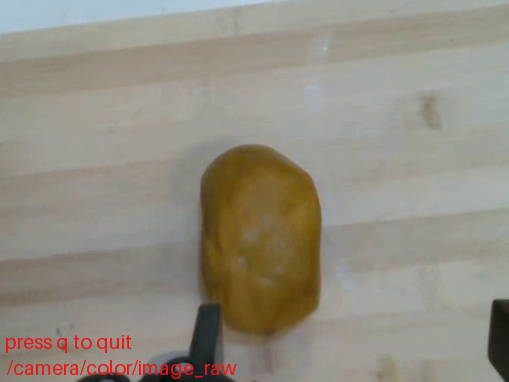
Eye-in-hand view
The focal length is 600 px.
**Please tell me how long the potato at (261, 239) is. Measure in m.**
0.092 metres

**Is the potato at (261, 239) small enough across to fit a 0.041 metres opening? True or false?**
False

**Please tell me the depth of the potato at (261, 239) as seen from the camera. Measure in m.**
0.267 metres

